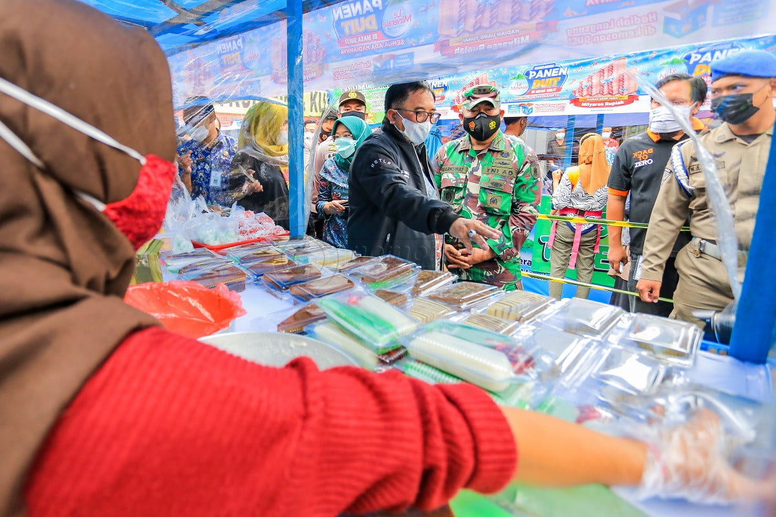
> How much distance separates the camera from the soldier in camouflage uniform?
2.01 meters
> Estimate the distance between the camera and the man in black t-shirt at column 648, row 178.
2.17 meters
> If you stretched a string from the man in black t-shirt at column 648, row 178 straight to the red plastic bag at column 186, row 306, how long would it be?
2.05 meters
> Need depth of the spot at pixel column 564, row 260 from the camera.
3.10 meters
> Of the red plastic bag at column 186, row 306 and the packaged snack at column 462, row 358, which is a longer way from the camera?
the red plastic bag
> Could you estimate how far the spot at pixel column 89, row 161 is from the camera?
0.48 meters
